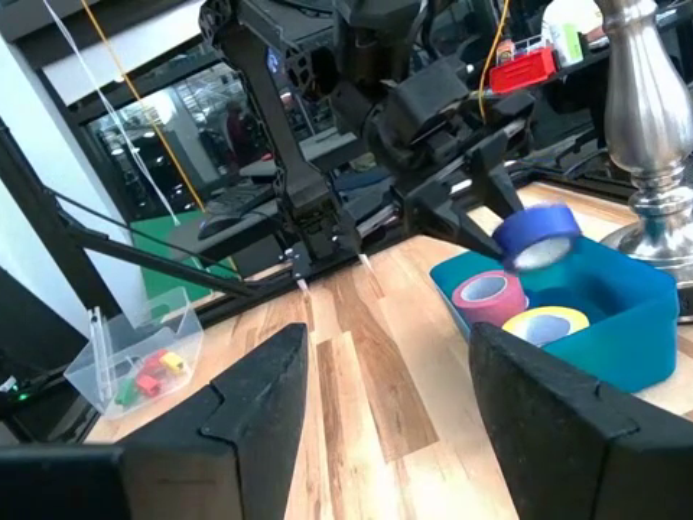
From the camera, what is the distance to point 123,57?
291.1 cm

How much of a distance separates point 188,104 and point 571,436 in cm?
346.0

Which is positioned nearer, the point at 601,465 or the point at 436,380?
the point at 601,465

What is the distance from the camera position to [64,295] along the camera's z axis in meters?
2.843

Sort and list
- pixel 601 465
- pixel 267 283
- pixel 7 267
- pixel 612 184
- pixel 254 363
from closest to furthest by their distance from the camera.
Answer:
pixel 601 465, pixel 254 363, pixel 612 184, pixel 267 283, pixel 7 267

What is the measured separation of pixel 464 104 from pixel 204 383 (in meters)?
0.453

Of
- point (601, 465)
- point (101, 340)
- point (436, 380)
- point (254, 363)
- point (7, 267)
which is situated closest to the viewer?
point (601, 465)

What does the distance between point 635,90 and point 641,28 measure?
1.58 inches

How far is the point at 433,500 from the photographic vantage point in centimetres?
29.8

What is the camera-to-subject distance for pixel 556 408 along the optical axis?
2.74 inches

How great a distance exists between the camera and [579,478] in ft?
0.213

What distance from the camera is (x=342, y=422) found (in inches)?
16.04

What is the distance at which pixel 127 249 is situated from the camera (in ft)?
2.392

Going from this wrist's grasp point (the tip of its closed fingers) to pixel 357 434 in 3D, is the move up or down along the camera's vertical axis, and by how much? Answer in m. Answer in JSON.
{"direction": "down", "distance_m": 0.124}

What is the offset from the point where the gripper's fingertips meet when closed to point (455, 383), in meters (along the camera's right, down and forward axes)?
(0.080, 0.085, 0.285)

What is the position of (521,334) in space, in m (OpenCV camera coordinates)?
(0.126, 0.054, 0.336)

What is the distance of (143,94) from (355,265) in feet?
9.570

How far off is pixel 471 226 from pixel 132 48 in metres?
3.197

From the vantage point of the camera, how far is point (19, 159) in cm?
64.5

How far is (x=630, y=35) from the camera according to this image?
31.9cm

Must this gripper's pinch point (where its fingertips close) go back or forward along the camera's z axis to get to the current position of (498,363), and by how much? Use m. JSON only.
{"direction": "back", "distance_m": 0.020}

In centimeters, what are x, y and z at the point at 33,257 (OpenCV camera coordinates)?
(-181.0, -1.2, 271.9)

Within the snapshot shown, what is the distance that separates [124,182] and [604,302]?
3424 mm

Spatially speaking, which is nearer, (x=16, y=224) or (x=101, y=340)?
(x=101, y=340)

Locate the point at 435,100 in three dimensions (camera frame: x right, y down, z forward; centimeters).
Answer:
(6.1, -11.0, 32.3)

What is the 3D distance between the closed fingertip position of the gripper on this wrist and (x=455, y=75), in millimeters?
271

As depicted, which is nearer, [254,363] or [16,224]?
[254,363]
